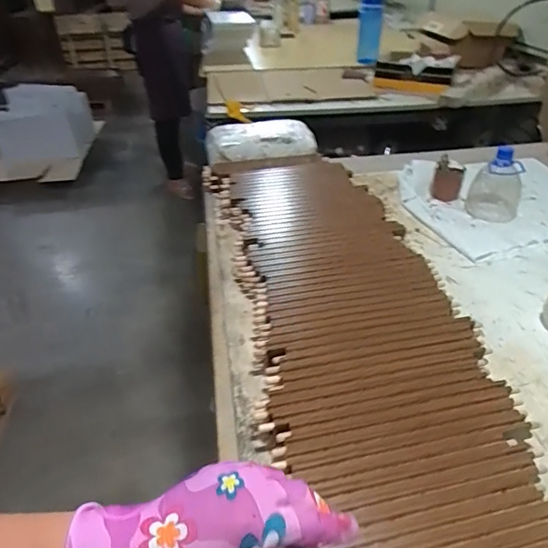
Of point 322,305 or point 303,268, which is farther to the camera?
point 303,268

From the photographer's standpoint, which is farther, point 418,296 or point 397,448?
point 418,296

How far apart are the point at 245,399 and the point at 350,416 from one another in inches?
5.60

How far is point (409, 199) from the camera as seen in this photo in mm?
956

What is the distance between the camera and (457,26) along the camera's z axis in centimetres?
193.9

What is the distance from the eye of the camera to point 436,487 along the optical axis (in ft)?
1.373

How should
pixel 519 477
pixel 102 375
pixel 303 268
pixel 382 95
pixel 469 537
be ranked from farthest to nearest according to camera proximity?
pixel 102 375 > pixel 382 95 > pixel 303 268 > pixel 519 477 > pixel 469 537

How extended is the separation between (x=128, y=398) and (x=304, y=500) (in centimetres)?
167.7

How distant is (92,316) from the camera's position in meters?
2.338

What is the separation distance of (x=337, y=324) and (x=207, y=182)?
551 mm

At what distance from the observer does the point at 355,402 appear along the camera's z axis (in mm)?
495

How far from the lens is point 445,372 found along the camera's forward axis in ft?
1.730

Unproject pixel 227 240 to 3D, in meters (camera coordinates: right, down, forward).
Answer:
(-0.090, -0.065, 0.860)

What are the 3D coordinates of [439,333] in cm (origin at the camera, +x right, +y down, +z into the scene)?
(21.5, 7.7, 58.1)

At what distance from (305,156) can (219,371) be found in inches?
24.63

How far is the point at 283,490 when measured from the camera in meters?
0.295

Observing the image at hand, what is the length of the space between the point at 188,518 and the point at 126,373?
1745 millimetres

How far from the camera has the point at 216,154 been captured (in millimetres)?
1035

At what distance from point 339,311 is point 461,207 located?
477 millimetres

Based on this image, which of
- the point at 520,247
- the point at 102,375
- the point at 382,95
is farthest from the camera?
the point at 102,375

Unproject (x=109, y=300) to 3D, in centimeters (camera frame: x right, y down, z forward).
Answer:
(-89.1, 14.2, 242.6)

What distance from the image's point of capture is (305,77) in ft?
6.298

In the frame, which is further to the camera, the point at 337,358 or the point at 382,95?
the point at 382,95
